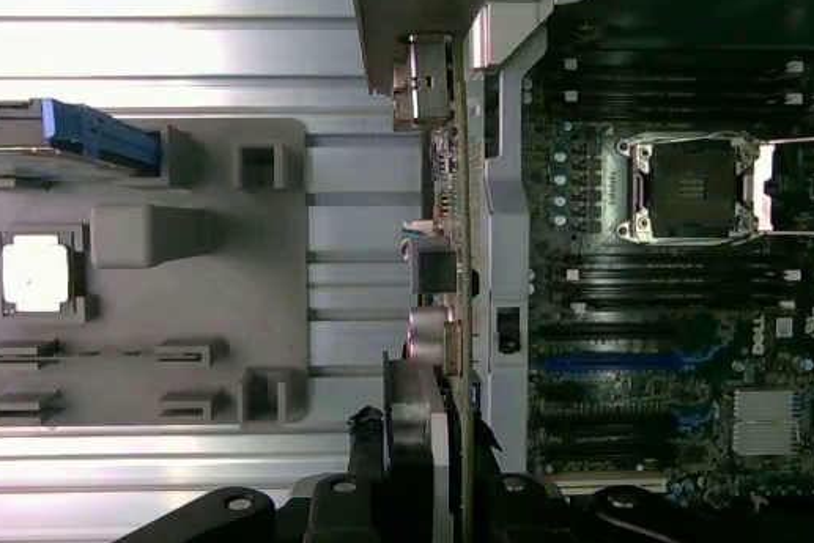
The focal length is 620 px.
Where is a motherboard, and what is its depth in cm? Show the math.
Location: (714, 243)
Endpoints: (710, 51), (710, 506)
Apparent span = 506 - 51 = 455 px
Actual span: about 30.8 cm
Distance = focal length * actual span / apparent span = 620 * 30.8 / 455 = 42.0 cm
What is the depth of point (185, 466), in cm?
43.1
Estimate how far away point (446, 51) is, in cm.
12.7
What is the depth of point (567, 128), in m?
0.402
